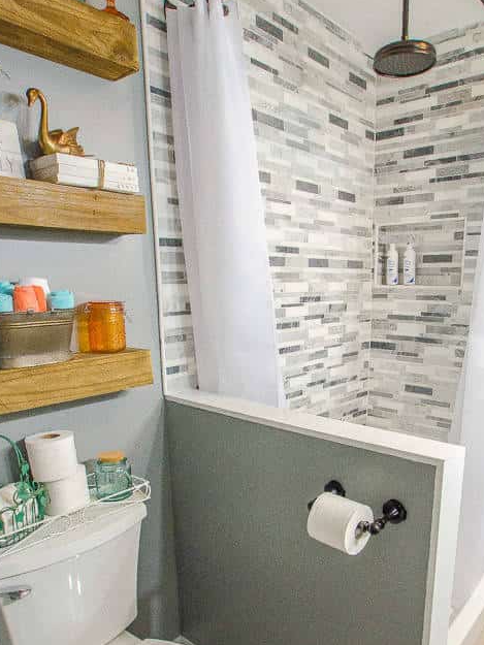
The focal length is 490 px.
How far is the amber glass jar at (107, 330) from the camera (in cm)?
131.1
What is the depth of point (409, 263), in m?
2.32
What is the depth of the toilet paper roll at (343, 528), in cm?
110.7
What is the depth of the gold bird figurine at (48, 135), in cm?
115.0
